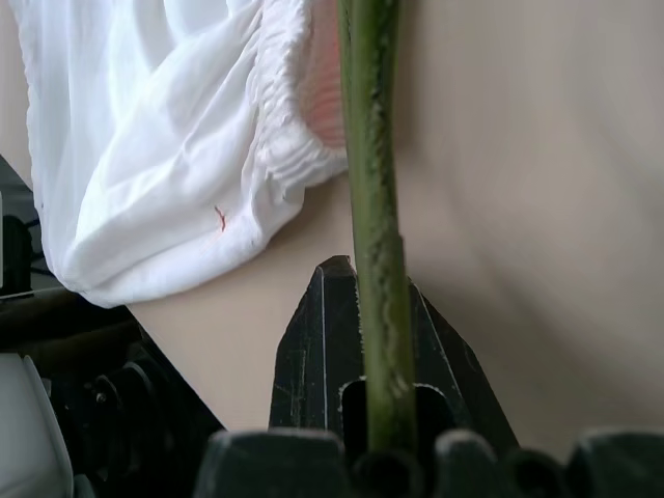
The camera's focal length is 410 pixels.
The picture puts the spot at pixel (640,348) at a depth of three inches.
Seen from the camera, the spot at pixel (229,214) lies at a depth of six inches.
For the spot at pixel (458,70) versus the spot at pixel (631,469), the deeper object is the spot at pixel (458,70).
